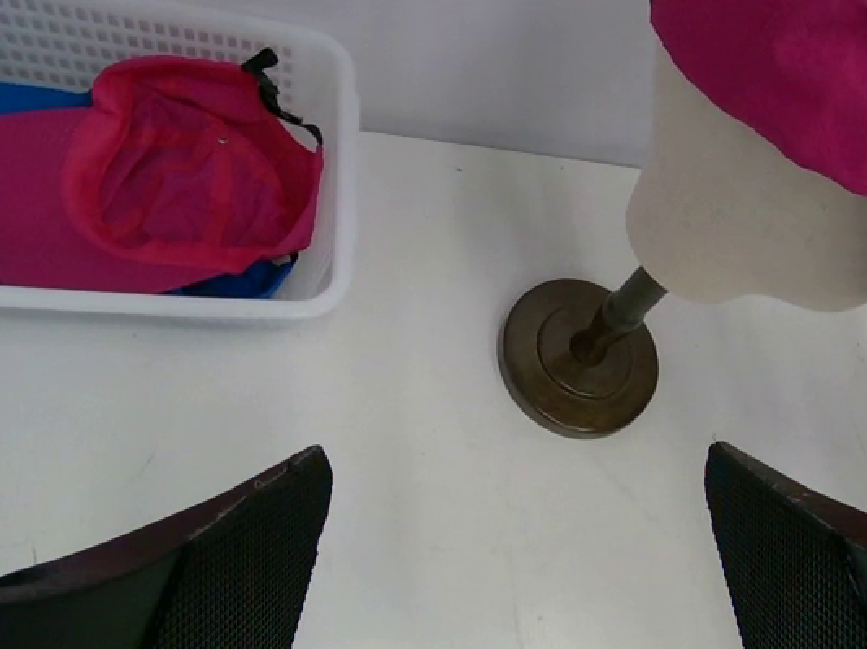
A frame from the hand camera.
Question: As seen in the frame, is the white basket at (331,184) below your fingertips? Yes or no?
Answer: No.

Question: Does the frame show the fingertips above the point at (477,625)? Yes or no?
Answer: Yes.

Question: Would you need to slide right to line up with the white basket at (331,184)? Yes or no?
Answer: No.

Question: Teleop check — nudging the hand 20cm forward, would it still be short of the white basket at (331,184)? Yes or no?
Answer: Yes.

